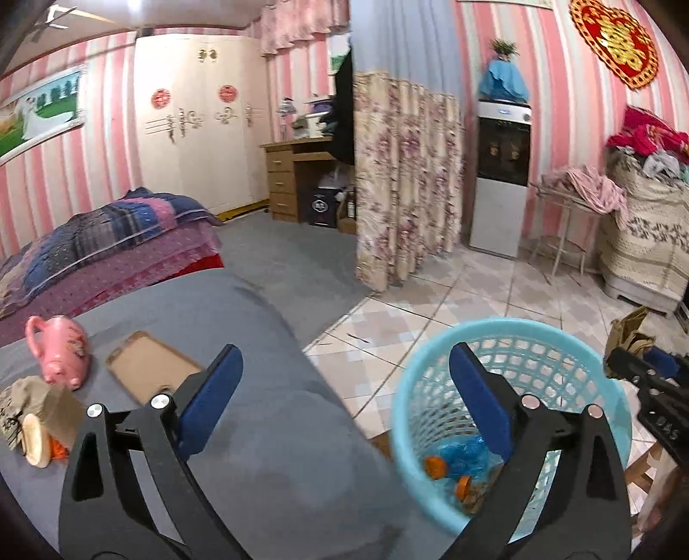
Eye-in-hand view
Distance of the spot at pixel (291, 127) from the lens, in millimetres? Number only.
2372
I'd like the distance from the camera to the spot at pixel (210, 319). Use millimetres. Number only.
298
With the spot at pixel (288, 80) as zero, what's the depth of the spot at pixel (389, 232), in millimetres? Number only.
-1243
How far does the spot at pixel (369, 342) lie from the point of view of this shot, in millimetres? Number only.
972
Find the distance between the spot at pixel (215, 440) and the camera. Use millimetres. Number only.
162
